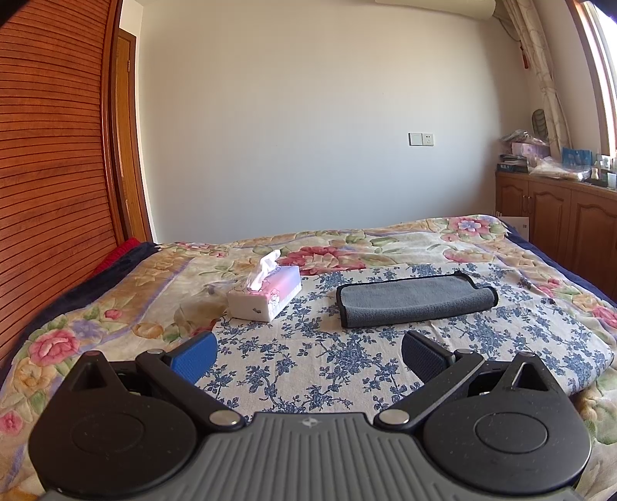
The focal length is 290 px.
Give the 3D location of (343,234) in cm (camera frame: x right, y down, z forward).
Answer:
(11.9, -12.1, 108.4)

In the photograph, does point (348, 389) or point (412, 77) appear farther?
point (412, 77)

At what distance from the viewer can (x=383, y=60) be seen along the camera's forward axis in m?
1.493

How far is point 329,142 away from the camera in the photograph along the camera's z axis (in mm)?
1707

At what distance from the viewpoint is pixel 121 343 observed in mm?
480

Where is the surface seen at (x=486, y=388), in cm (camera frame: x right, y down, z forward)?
(6.0, 4.2, 7.9)

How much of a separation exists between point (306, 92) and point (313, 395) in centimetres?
179.8

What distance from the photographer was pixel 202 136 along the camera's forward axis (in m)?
1.697

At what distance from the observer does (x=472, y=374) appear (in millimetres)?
75

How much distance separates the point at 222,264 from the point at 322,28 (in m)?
1.699

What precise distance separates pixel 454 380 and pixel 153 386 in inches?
3.64

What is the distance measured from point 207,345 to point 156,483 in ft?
0.295

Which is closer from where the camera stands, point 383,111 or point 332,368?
point 332,368

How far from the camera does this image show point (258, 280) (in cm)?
53.9

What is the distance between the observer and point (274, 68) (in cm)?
153.6

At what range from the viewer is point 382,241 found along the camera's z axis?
101.6 cm

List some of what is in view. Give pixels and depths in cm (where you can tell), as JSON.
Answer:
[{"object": "tissue box", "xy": [266, 297], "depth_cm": 50.5}, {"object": "towel", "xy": [415, 301]}, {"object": "bed", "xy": [482, 247], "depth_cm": 86.3}, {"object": "blue-flowered cloth", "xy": [328, 358], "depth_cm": 39.8}]

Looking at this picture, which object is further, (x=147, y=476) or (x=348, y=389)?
(x=348, y=389)
